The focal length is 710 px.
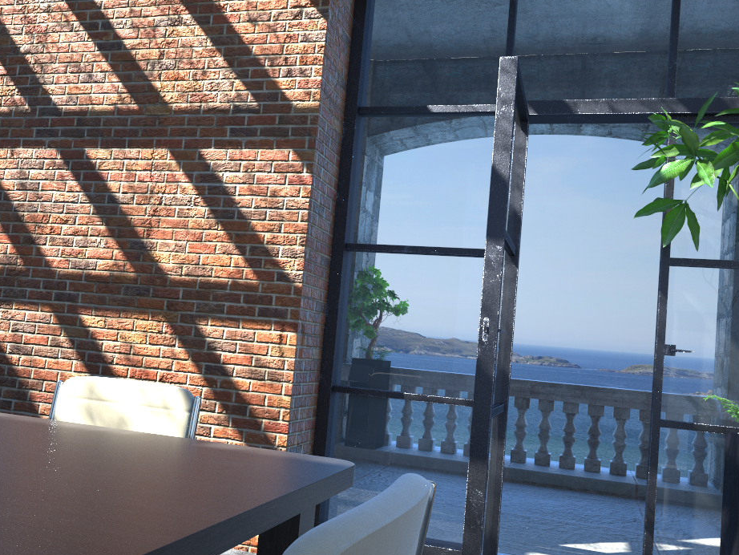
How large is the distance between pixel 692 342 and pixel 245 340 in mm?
2320

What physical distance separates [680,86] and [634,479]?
13.4ft

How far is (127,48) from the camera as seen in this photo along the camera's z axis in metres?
4.25

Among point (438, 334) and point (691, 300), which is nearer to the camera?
point (691, 300)

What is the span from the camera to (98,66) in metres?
4.29

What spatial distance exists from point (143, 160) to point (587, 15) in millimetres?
2633

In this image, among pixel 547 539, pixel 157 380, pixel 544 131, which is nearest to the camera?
pixel 157 380

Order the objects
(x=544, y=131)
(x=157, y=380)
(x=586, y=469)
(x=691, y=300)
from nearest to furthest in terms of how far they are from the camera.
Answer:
(x=691, y=300) → (x=157, y=380) → (x=586, y=469) → (x=544, y=131)

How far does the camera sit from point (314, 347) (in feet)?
13.0

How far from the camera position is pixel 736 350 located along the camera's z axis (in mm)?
3560

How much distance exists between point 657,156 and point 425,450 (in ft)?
6.46

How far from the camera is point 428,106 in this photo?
4.14 metres

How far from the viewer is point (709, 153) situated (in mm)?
3321

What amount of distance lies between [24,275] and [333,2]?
2416mm

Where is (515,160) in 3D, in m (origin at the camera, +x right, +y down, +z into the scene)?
(0.77, -0.61, 3.75)

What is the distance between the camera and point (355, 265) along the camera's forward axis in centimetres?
419

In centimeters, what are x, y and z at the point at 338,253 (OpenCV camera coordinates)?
(-18, -14, 414)

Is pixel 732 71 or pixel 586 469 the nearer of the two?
pixel 732 71

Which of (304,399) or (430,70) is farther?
(430,70)

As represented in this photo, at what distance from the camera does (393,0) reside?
4326 millimetres

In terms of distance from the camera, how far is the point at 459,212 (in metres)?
4.05

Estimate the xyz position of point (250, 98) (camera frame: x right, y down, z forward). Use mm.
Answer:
(-661, -993, 3973)

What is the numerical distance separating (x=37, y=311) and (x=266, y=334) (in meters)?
1.49
